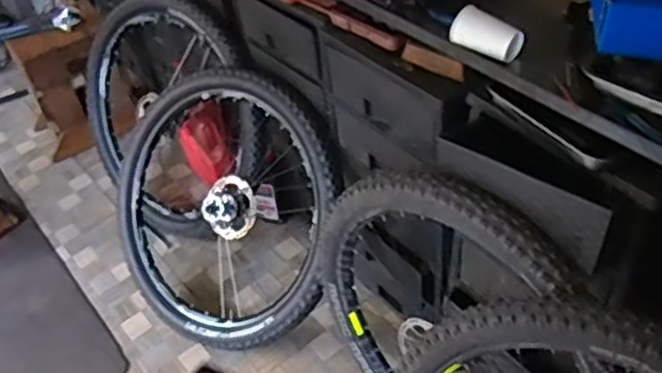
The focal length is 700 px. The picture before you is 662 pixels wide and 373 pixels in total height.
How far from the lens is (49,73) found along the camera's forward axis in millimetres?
2188

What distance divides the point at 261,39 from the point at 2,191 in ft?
3.807

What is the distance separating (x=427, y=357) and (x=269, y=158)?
94.6 cm

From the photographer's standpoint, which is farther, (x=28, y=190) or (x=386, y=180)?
(x=28, y=190)

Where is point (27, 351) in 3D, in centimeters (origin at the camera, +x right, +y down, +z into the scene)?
(-78.3, 42.7, 179.8)

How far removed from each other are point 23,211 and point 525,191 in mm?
1691

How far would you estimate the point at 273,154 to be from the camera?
1.931 metres

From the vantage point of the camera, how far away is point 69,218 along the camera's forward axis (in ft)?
7.081

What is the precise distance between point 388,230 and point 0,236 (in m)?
1.210

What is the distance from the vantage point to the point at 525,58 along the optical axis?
3.703 feet

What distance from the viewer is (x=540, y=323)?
0.967m

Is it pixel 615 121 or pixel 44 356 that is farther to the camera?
pixel 44 356

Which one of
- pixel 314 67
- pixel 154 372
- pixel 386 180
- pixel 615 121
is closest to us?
pixel 615 121

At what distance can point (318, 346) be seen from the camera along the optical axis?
173.5 centimetres

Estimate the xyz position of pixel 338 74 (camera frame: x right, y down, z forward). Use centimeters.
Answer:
(1.6, -23.1, 143.2)

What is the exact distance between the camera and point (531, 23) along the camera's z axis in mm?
1176

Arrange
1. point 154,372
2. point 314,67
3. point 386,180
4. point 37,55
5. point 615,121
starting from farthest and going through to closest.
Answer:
point 37,55 → point 154,372 → point 314,67 → point 386,180 → point 615,121

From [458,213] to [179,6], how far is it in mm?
1071

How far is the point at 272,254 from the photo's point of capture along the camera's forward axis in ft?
6.584

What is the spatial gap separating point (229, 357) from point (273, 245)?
1.309ft

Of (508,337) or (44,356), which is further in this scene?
(44,356)

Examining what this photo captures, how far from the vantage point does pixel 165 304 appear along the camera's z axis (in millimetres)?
1795

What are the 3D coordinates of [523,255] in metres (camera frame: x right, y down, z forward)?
(0.284, 0.102, 1.026)
